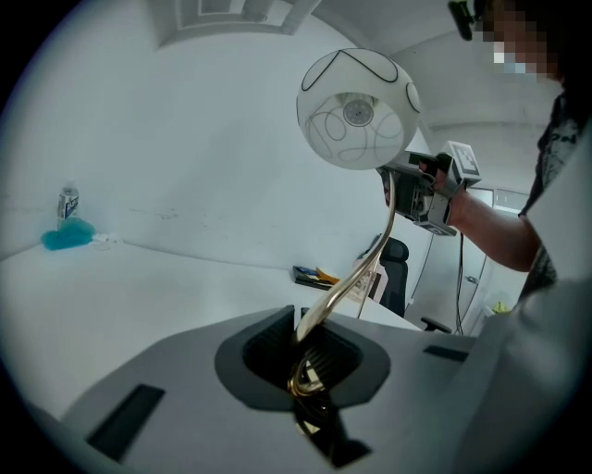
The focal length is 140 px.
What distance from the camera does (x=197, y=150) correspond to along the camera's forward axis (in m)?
0.37

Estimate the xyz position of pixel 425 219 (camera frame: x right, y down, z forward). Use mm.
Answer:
(218, -30, 188)

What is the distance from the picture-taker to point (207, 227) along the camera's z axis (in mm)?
447

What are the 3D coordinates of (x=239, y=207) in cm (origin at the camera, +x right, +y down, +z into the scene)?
(-21.1, -10.9, 48.5)

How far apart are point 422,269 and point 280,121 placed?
8.227ft

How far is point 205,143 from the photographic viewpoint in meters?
0.38

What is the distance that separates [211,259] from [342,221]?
0.64 m

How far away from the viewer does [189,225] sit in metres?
0.41

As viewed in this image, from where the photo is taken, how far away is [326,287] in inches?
20.27

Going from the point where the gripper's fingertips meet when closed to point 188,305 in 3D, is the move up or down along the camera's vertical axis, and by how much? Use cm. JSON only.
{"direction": "down", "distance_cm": 9.0}

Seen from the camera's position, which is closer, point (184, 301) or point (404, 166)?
point (404, 166)

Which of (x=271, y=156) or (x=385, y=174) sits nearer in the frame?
(x=385, y=174)

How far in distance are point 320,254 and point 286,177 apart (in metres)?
0.40

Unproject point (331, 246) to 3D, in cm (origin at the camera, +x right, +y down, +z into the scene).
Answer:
(18.5, 5.0, 72.9)

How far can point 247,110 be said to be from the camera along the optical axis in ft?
1.33

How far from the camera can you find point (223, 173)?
1.421ft

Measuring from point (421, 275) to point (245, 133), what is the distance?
2620mm

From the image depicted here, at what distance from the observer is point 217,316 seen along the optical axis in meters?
0.24

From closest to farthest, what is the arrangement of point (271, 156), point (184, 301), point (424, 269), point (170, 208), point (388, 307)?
point (184, 301)
point (170, 208)
point (271, 156)
point (388, 307)
point (424, 269)

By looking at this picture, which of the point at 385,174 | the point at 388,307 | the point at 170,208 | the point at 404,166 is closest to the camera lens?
the point at 404,166

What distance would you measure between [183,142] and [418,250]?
231.9 cm

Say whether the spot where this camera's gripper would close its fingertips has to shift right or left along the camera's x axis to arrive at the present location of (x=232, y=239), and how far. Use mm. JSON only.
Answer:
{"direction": "left", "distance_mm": 248}

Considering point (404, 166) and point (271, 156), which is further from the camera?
point (271, 156)

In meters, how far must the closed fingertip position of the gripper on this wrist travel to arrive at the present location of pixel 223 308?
0.25

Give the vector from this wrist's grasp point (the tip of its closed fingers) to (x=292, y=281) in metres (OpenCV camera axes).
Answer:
(-0.023, 0.115, 0.403)

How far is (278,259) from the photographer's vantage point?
0.60 metres

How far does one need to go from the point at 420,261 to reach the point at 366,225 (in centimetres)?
162.7
